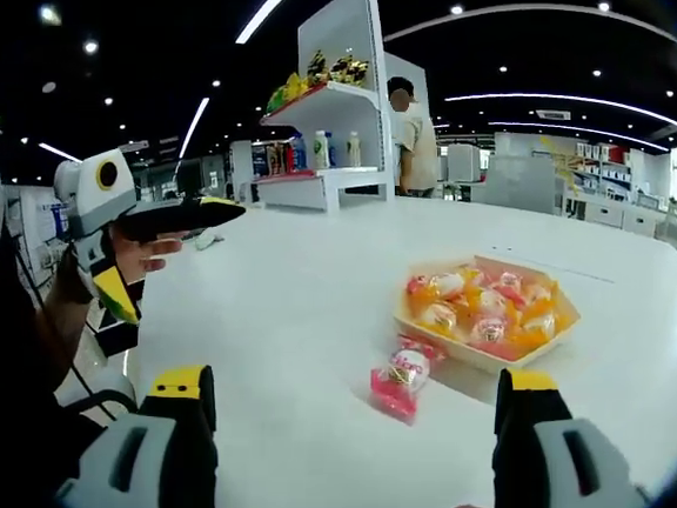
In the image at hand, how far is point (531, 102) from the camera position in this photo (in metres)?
3.40

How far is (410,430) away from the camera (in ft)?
0.43

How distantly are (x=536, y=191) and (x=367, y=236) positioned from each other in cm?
115.1

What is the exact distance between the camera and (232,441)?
128 mm

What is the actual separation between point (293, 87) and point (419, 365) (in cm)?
129.9

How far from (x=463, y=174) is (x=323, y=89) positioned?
1.88 meters

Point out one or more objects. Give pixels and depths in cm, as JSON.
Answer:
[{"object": "white desk", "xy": [296, 311], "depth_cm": 30.6}, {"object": "shallow tan bowl", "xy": [486, 327], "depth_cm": 18.0}]

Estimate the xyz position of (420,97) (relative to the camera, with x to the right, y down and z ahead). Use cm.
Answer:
(112.0, -222.6, 285.8)

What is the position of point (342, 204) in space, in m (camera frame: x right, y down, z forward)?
(0.019, -0.240, 1.178)

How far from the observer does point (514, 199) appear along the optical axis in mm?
1144

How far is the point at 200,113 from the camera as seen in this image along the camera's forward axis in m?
3.96

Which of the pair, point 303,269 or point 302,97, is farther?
point 302,97

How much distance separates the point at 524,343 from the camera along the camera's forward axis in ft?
0.49

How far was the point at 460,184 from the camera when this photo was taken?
7.218 feet

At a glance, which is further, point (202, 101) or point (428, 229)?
point (202, 101)

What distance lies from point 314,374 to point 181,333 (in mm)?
190

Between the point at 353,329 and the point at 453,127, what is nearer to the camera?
the point at 353,329

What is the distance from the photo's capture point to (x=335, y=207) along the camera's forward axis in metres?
0.96
